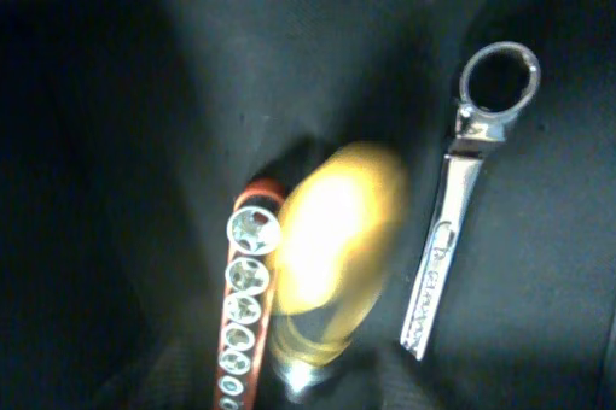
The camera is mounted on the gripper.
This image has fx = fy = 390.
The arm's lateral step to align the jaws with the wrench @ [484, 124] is 2.2 inches right.
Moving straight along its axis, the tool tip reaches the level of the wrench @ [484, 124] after 1.4 inches.
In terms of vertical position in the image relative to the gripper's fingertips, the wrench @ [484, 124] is further up.
